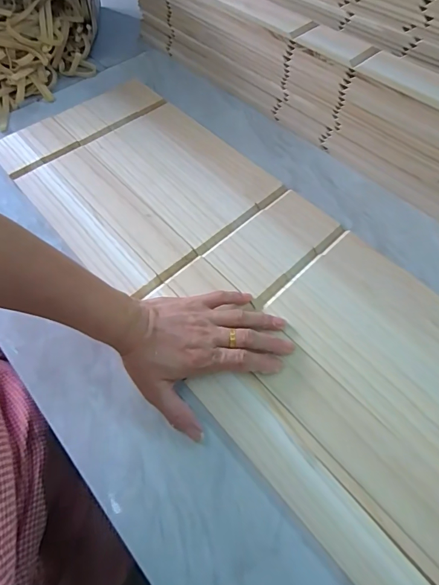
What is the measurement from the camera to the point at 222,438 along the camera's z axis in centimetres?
41.3

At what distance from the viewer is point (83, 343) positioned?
452 millimetres

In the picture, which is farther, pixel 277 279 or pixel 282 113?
pixel 282 113

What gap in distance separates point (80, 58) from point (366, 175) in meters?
0.555

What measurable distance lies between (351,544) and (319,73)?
525 mm

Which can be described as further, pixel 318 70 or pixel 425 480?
pixel 318 70

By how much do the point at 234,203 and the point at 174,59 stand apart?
0.410 m

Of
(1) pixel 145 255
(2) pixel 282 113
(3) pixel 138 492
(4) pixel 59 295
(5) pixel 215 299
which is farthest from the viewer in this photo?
(2) pixel 282 113

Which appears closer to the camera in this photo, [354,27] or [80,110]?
[354,27]

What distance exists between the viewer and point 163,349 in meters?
0.412

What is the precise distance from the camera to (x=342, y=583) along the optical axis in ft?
1.217

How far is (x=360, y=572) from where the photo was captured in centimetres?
37.1

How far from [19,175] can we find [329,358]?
0.487 m

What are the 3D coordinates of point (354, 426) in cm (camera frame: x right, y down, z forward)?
(12.8, 12.2, 41.7)

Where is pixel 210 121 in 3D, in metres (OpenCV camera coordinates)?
(-0.018, -0.315, 0.683)

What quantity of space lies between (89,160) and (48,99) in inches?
7.56

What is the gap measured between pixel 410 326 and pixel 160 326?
10.73 inches

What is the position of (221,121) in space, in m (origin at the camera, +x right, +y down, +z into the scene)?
(0.003, -0.312, 0.676)

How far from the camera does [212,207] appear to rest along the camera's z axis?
536 millimetres

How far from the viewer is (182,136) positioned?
2.001 ft

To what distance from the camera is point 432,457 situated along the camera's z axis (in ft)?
1.317

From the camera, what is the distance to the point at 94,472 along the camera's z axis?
1.327 ft

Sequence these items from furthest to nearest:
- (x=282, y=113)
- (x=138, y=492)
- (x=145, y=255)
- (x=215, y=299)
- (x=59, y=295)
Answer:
(x=282, y=113) → (x=145, y=255) → (x=215, y=299) → (x=138, y=492) → (x=59, y=295)
